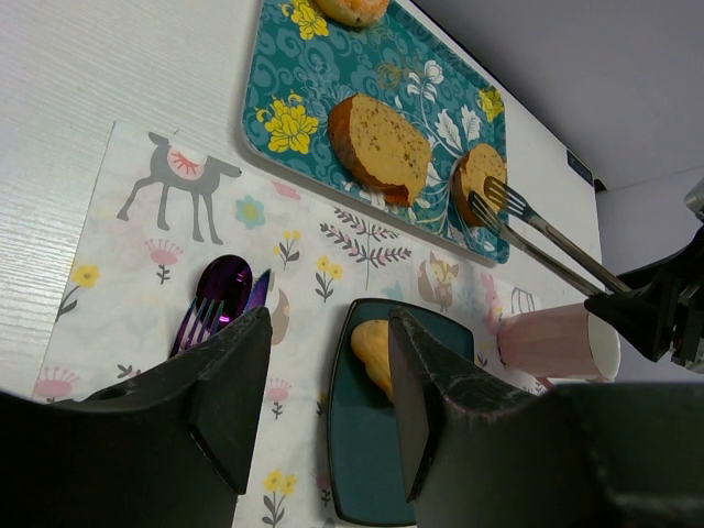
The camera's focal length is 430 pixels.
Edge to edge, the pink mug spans 0.077 meters.
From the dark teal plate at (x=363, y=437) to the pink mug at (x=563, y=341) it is 0.245 meters.
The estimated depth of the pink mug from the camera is 0.448 meters.
